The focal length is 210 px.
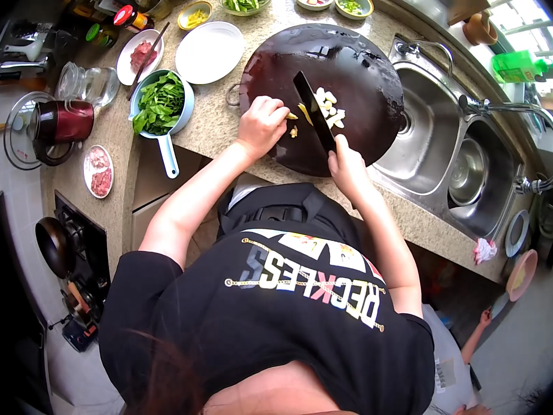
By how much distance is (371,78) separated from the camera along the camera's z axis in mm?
378

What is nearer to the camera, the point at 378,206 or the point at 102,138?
the point at 378,206

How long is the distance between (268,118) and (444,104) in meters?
0.663

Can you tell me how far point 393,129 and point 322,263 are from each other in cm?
38.0

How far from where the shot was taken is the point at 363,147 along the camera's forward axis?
427 mm

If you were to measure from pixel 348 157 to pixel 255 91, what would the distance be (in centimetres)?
24.4

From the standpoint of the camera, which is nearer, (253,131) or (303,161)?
(253,131)

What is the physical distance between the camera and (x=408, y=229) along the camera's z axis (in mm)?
528

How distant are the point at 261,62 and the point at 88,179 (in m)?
0.699

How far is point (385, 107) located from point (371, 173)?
0.185 metres

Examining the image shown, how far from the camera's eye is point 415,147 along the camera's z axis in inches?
24.00

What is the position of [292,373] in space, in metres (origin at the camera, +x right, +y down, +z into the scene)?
(0.013, 0.142, 0.141)

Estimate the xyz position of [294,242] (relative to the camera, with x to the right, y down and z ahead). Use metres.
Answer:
(0.019, 0.036, 0.223)

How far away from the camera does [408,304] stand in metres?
0.263

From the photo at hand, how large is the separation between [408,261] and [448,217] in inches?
15.82

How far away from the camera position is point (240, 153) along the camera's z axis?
0.377 m

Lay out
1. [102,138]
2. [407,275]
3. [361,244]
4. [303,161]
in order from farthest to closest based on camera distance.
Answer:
1. [102,138]
2. [303,161]
3. [361,244]
4. [407,275]

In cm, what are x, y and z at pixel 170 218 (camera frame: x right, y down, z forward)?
(-17.8, 1.9, 32.8)

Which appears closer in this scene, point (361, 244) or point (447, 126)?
point (361, 244)

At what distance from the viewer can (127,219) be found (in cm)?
62.9

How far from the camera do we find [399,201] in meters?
0.503

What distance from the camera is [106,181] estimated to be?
1.731ft

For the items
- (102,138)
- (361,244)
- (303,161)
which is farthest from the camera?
(102,138)
